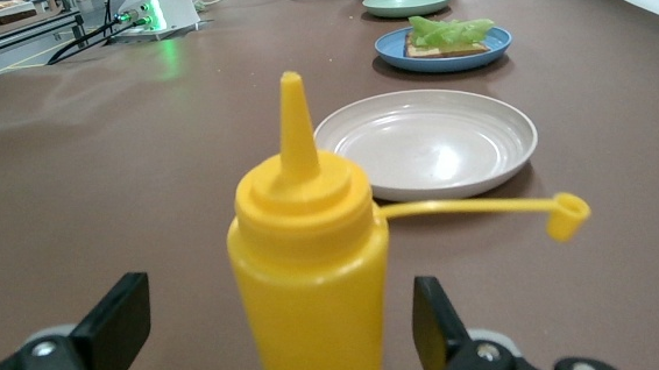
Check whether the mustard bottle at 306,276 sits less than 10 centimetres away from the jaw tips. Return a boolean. true
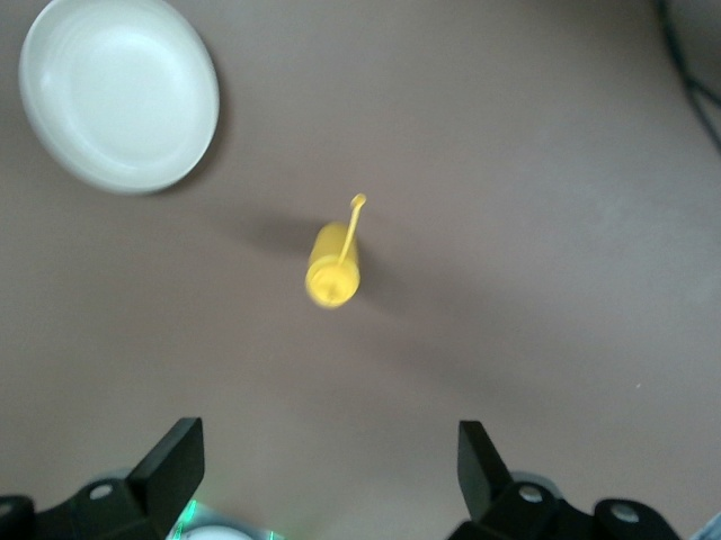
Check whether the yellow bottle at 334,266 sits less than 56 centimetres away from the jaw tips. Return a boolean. true
